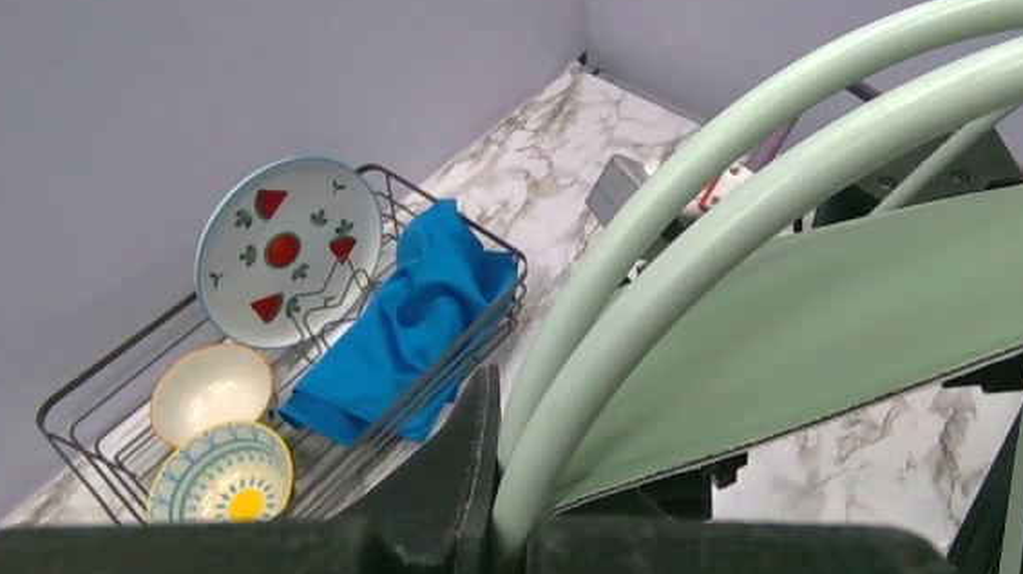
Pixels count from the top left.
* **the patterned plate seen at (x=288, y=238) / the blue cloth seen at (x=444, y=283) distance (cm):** 17.4
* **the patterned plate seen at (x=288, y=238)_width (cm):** 20.1
